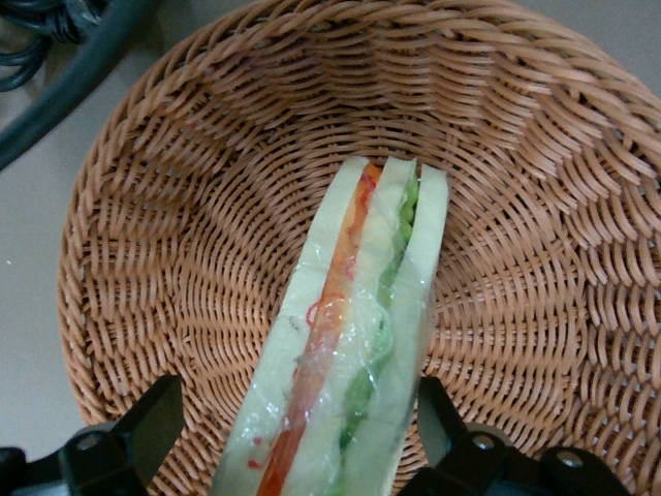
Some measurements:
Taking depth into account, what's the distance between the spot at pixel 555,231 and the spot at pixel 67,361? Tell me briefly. About 246mm apart.
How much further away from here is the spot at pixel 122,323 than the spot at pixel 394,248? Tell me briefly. Depth difference is 67mm.
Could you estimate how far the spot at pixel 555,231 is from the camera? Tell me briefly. The spot at pixel 555,231 sits about 179mm away.
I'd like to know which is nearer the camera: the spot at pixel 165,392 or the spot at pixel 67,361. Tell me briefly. The spot at pixel 165,392 is the nearer one.
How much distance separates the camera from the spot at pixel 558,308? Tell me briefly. 183mm, roughly.
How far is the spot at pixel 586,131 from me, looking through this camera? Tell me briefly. About 142mm from the camera.
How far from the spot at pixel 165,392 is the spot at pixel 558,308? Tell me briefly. Around 168mm.
